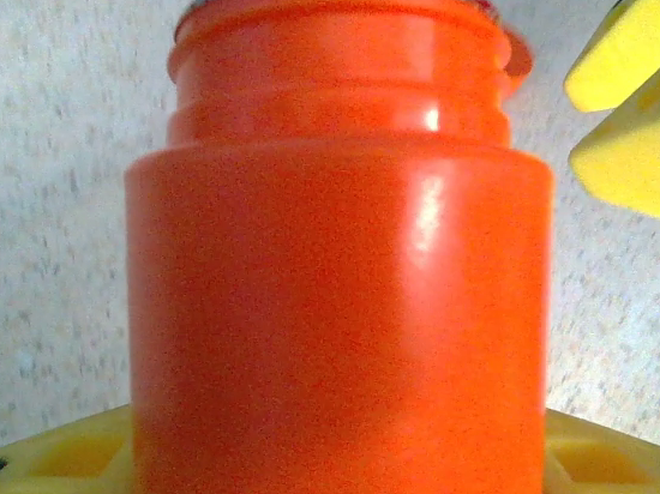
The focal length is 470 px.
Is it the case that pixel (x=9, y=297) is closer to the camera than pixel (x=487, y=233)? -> nope
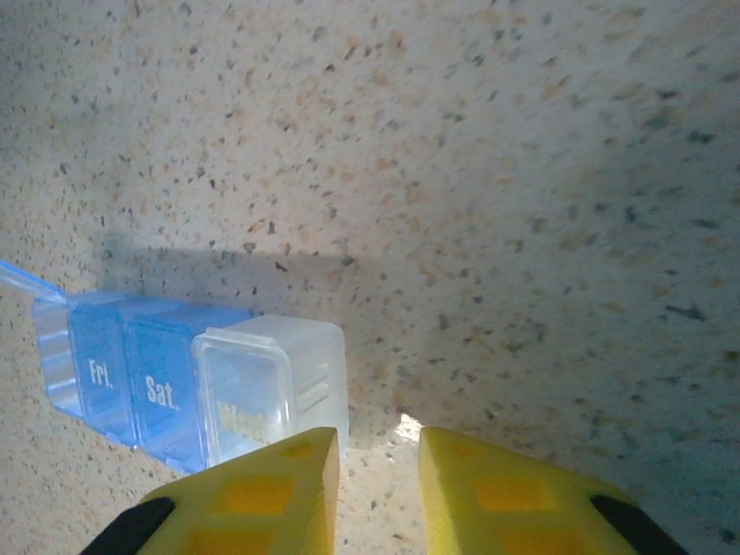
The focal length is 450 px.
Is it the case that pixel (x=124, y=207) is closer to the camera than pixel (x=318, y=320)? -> nope
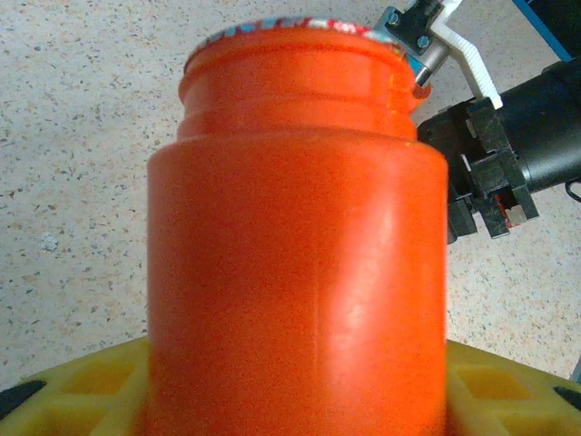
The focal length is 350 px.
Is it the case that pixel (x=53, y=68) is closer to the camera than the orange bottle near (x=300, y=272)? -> nope
